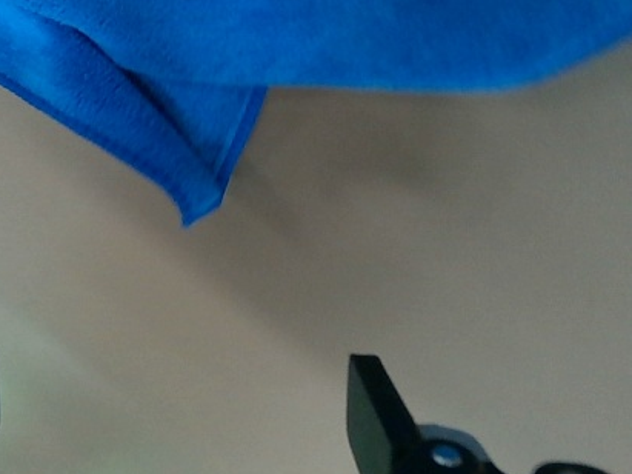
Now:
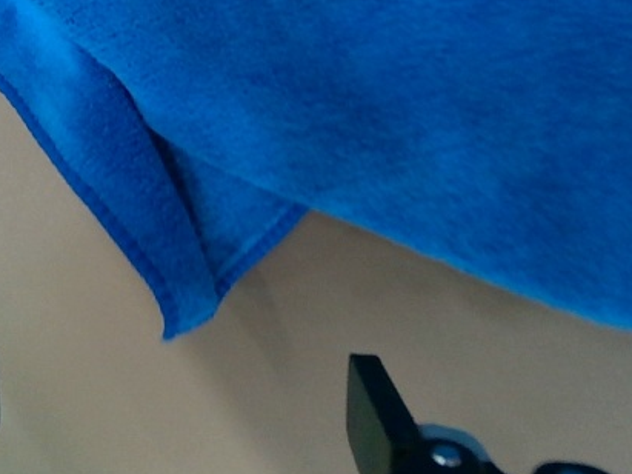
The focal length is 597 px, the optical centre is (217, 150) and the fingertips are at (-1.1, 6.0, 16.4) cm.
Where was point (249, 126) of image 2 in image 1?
[196, 35]
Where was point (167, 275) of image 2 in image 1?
[170, 172]
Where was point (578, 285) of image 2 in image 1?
[474, 66]
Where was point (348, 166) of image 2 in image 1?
[280, 39]
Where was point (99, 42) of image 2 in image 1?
[57, 6]
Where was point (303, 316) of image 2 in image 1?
[296, 185]
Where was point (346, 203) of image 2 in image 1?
[290, 70]
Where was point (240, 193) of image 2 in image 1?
[209, 96]
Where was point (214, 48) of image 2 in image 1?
out of view
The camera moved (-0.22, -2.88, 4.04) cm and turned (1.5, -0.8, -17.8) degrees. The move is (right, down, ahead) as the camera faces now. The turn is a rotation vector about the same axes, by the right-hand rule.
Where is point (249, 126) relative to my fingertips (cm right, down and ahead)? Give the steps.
In image 1: (196, 35)
Lens distortion: small
Corrected for the turn = (196, 35) rotated by (-1.5, 0.8, 17.8) degrees = (238, 51)
Shift in y = 51 - 126 = -75 px
Pixels from centre = 51 - 150 = -99 px
Depth = (focal length * move down - pixels from centre * move ahead) / shift = (597 * (-2.88) - (-99) * 4.04) / (-75) = (-1719.36 - (-399.96)) / (-75) = -1319.4 / (-75) = 17.6 cm
Right of the camera = (x - centre x) * depth / focal length = (249 - 217) * 17.6 / 597 = 0.9 cm
Down from the camera = (y - centre y) * depth / focal length = (126 - 150) * 17.6 / 597 = -0.7 cm
Offset = (right, down, depth) - fingertips = (0.9, -0.7, 17.6) - (-1.1, 6.0, 16.4) = (2.0, -6.7, 1.2) cm
Between the fingers? no
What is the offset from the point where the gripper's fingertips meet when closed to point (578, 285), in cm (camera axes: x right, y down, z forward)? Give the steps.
In image 1: (474, 66)
Lens distortion: small
Corrected for the turn = (474, 66) rotated by (-1.5, 0.8, 17.8) degrees = (494, 165)
Shift in y = 165 - 285 = -120 px
Pixels from centre = 165 - 150 = 15 px
Depth = (focal length * move down - pixels from centre * move ahead) / shift = (597 * (-2.88) - 15 * 4.04) / (-120) = (-1719.36 - 60.6) / (-120) = -1779.96 / (-120) = 14.8 cm
Right of the camera: about 9.1 cm
Down from the camera: about 3.4 cm
Offset = (right, down, depth) - fingertips = (9.1, 3.4, 14.8) - (-1.1, 6.0, 16.4) = (10.2, -2.6, -1.6) cm
Between the fingers? no
